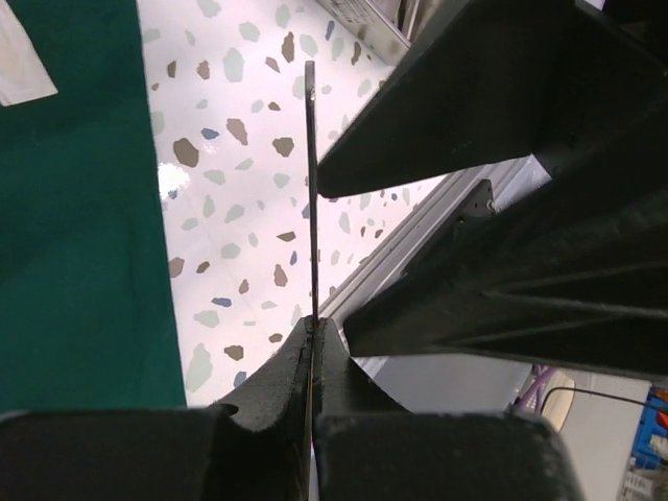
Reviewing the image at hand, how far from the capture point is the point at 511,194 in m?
0.635

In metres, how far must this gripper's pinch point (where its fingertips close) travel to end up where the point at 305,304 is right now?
0.207

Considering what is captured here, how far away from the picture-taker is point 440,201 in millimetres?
485

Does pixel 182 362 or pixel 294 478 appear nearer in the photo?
pixel 294 478

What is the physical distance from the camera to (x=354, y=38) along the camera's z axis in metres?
0.336

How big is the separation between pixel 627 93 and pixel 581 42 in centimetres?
2.1

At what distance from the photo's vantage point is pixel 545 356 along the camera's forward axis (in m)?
0.099

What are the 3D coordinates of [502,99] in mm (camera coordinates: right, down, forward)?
(51, -48, 127)

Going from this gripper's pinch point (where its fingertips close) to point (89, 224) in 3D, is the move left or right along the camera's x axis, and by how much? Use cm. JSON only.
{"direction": "left", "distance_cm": 12.7}

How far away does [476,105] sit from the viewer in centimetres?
12.7

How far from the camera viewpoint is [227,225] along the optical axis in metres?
0.282

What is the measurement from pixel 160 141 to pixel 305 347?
7.26 inches

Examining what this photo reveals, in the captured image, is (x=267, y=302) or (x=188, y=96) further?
(x=267, y=302)

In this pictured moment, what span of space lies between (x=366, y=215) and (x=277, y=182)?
114 millimetres

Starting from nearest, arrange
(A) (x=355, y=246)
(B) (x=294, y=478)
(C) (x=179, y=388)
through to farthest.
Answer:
(B) (x=294, y=478), (C) (x=179, y=388), (A) (x=355, y=246)

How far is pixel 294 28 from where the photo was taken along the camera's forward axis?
0.292 meters

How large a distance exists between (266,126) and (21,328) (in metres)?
0.189

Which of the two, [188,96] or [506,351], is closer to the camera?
[506,351]

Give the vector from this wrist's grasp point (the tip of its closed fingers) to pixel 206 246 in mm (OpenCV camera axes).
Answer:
(-82, -29, 125)

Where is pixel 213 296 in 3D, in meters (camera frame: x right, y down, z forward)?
(-0.089, 0.030, 0.284)

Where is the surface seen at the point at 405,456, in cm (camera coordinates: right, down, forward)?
(0.5, 1.6, 3.2)

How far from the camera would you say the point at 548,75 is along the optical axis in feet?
0.409

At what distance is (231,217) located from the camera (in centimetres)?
28.3

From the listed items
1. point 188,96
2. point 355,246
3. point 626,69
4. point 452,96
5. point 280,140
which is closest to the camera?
point 626,69

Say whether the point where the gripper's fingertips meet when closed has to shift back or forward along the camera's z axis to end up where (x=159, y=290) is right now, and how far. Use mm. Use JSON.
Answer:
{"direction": "forward", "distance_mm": 103}

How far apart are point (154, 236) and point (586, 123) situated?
224 millimetres
